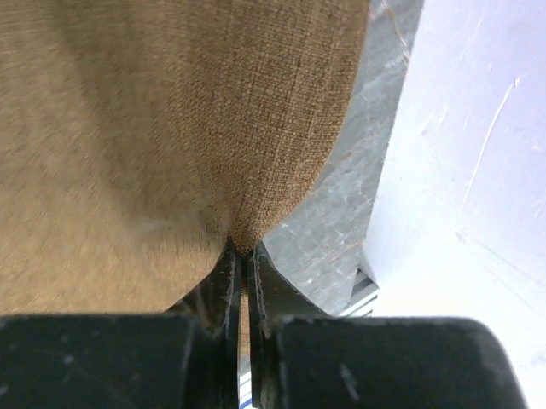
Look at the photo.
Checking: how far is pixel (85, 135) from pixel (232, 304)?
(1) 25 cm
(2) 14 cm
(3) 8 cm
Answer: (3) 8 cm
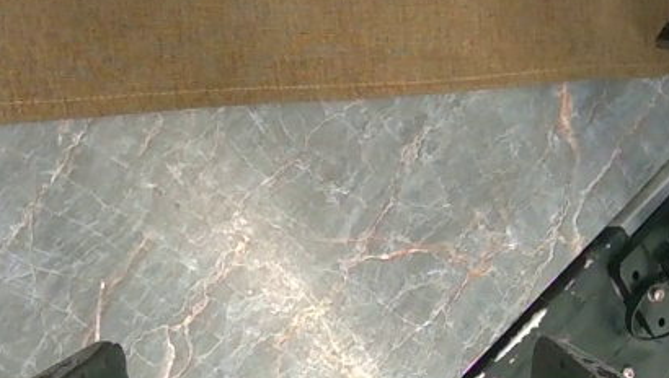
Checking: how far is pixel (594, 31) from pixel (191, 111)?
(1) 12 cm
(2) 25 cm
(3) 51 cm
Answer: (2) 25 cm
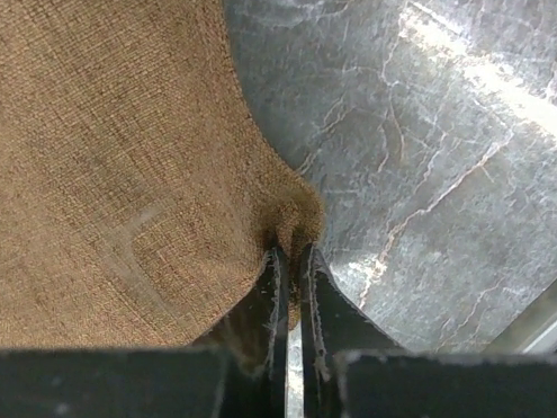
Checking: how far is pixel (205, 0) from pixel (0, 77)?
(1) 12 cm
(2) 4 cm
(3) 6 cm
Answer: (3) 6 cm
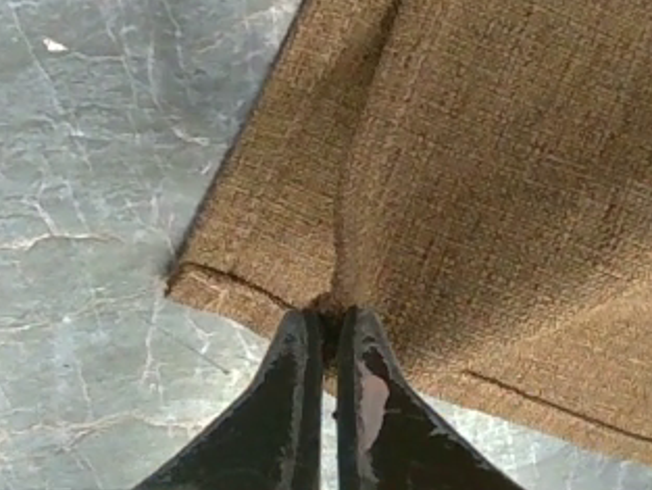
Checking: how far is pixel (498, 138) from pixel (184, 351)?
(1) 8 cm
(2) 4 cm
Answer: (1) 8 cm
